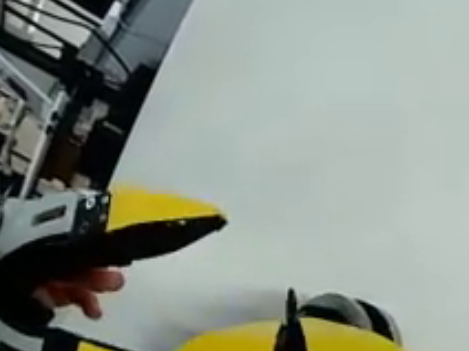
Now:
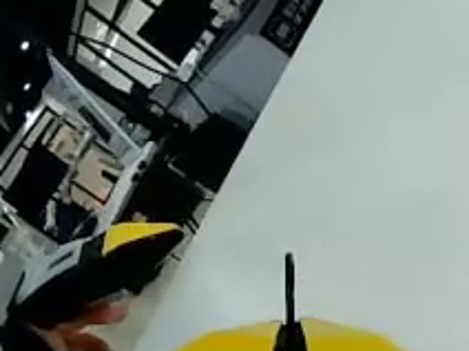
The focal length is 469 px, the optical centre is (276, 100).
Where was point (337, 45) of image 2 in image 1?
out of view
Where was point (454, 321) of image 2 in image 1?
[341, 235]
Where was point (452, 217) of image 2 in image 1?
[337, 122]
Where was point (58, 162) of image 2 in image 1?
out of view
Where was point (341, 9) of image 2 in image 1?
out of view
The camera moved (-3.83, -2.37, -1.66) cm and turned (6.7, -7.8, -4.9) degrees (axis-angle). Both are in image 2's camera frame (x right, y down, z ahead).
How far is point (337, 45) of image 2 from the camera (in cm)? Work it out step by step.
Same point in image 1: out of view, so can't triangulate
Estimated depth: about 65.5 cm
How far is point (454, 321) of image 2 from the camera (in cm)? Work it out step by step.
Same point in image 1: (341, 235)
Lens distortion: too large to triangulate
Estimated depth: about 19.6 cm
